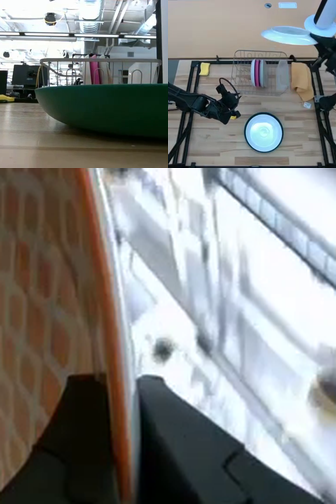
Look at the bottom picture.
Pixel (x=288, y=175) appears at a camera distance of 128 inches.
Of pixel (x=93, y=494) and pixel (x=193, y=363), the shallower in depth is pixel (x=93, y=494).
The camera sees pixel (x=44, y=443) at a depth of 3 inches.
The nearer to the camera, of pixel (x=70, y=499) and pixel (x=291, y=170), is pixel (x=70, y=499).
The estimated depth of pixel (x=44, y=319) from the camera is 5 inches.
